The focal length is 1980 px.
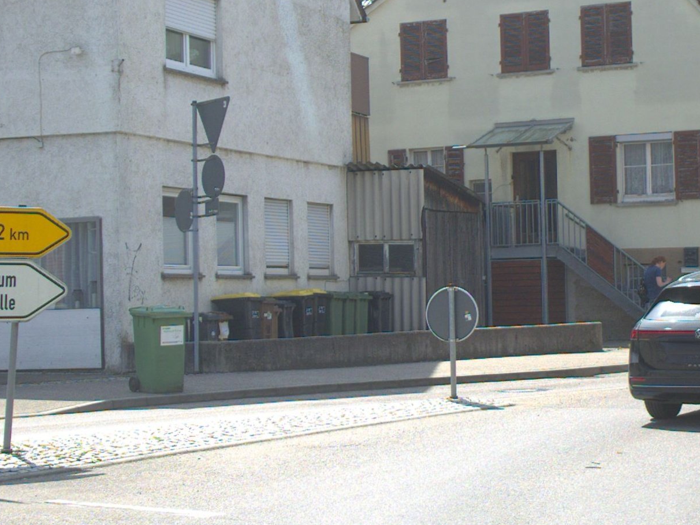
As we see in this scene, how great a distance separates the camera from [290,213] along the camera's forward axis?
33348 millimetres

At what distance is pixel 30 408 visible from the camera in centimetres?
2334

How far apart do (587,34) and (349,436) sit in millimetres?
22730

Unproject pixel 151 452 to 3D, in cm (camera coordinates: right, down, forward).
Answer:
(-168, 159, 1669)

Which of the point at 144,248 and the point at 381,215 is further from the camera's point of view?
the point at 381,215

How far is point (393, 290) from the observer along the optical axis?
36.0 metres

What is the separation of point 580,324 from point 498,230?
7479mm

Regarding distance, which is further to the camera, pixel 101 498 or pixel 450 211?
pixel 450 211

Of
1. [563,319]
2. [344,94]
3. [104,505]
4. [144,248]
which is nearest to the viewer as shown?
[104,505]

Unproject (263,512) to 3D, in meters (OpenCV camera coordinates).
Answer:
(-0.56, 1.60, 12.71)

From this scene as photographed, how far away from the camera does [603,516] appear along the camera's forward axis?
1245cm

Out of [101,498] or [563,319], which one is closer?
[101,498]

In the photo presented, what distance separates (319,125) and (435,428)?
15.7m

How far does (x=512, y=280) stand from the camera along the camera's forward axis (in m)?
39.1

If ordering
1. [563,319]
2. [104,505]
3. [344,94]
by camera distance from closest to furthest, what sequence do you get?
[104,505], [344,94], [563,319]

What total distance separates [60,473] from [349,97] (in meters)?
20.6

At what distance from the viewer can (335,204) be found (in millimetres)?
35195

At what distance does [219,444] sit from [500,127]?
78.3 feet

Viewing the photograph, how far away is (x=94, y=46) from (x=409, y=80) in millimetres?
14276

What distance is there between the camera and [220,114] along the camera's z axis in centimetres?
2733

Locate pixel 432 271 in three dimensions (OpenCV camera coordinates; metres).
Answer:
(1.50, 0.17, 35.82)

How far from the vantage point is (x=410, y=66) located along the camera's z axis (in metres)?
41.4

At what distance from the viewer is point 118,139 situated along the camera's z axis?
27958 millimetres
